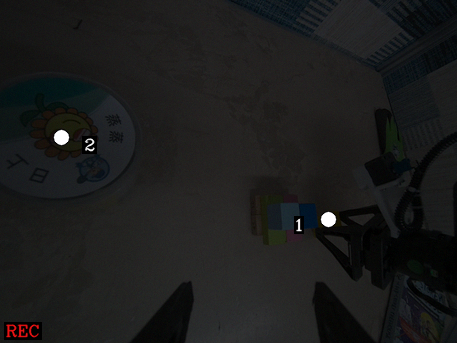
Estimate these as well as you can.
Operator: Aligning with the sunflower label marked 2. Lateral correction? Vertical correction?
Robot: That's 4.7 inches to the left and 1.9 inches up.
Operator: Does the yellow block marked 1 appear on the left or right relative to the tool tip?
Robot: Looks like right.
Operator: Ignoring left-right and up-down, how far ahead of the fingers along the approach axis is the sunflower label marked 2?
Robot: Estimated 2.2 inches.
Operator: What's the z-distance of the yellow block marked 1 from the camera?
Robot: I'd say 13.1 inches.
